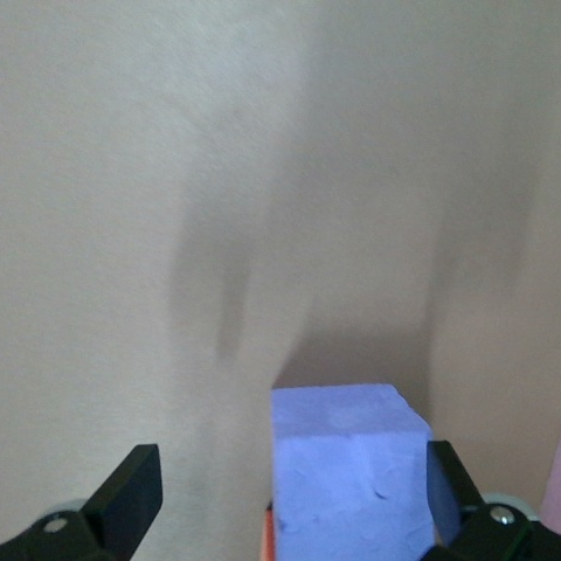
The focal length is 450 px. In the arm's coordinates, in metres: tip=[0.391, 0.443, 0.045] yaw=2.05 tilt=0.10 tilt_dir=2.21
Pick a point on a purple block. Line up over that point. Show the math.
Purple block: at (351, 499)
Spot straight below the gripper: (294, 446)
Gap right in the image ≈ 0.018 m
Gap up in the image ≈ -0.011 m
Image right, in the arm's axes = (cos(yaw), sin(yaw)) = (cos(2.05), sin(2.05)) = (-0.461, 0.887)
Image up, in the arm's axes = (-sin(yaw), cos(yaw)) = (-0.887, -0.461)
Move = gap right · image right + gap up · image up = 0.018 · (-0.461, 0.887) + (-0.011) · (-0.887, -0.461) = (0.001, 0.021) m
Goal = tip + move = (0.391, 0.443) + (0.001, 0.021) = (0.392, 0.464) m
Length of the move = √(0.001² + 0.021²) = 0.021 m
Already lined up (within 0.02 m)? 0.021 ≥ 0.02, so no
